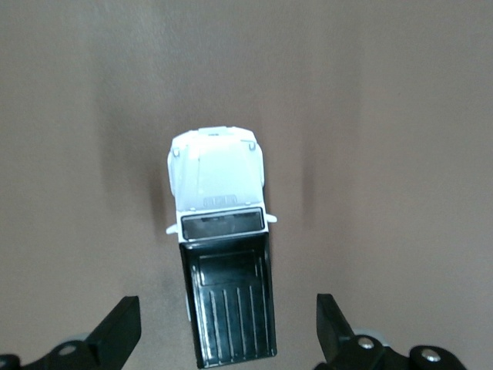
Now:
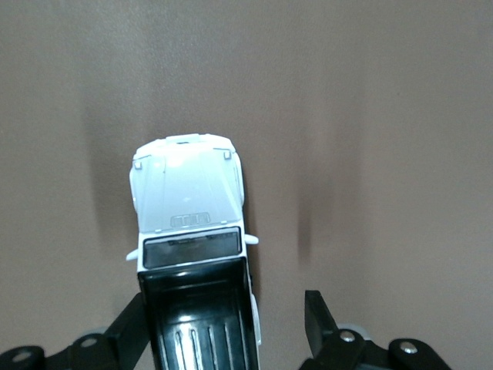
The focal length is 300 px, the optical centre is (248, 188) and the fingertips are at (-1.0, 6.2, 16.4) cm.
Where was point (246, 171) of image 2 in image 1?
[263, 159]
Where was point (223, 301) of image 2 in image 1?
[249, 267]
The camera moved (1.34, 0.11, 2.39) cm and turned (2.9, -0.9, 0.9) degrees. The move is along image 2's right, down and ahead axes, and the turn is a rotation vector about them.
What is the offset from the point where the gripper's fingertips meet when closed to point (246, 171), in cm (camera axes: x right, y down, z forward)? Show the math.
In image 1: (263, 159)
Lens distortion: small
With the camera's turn undone = (263, 159) rotated by (-2.9, 0.9, -0.9) degrees = (267, 174)
Disparity in x = 267 − 246 = 21 px
Pixels from centre = 267 − 248 = 19 px
Depth = (focal length × move right − pixels from centre × move ahead) / disparity = (300 × 1.34 − 19 × 2.39) / 21 = (402 − 45.41) / 21 = 356.59 / 21 = 17.0 cm
Right of the camera = (x − centre x) × depth / focal length = (246 − 248) × 17.0 / 300 = -0.1 cm
Down from the camera = (y − centre y) × depth / focal length = (171 − 188) × 17.0 / 300 = -1.0 cm
From the fingertips = (right, down, depth) − fingertips = (-0.1, -1.0, 17.0) − (-1.0, 6.2, 16.4) = (0.9, -7.2, 0.6) cm
Between the fingers? no
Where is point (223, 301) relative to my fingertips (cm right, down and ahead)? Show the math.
In image 1: (249, 267)
Lens distortion: small
With the camera's turn undone = (249, 267) rotated by (-2.9, 0.9, -0.9) degrees = (255, 283)
Disparity in x = 255 − 223 = 32 px
Pixels from centre = 255 − 248 = 7 px
Depth = (focal length × move right − pixels from centre × move ahead) / disparity = (300 × 1.34 − 7 × 2.39) / 32 = (402 − 16.73) / 32 = 385.27 / 32 = 12.0 cm
Right of the camera = (x − centre x) × depth / focal length = (223 − 248) × 12.0 / 300 = -1.0 cm
Down from the camera = (y − centre y) × depth / focal length = (301 − 188) × 12.0 / 300 = 4.5 cm
From the fingertips = (right, down, depth) − fingertips = (-1.0, 4.5, 12.0) − (-1.0, 6.2, 16.4) = (0.0, -1.7, -4.4) cm
Between the fingers? no
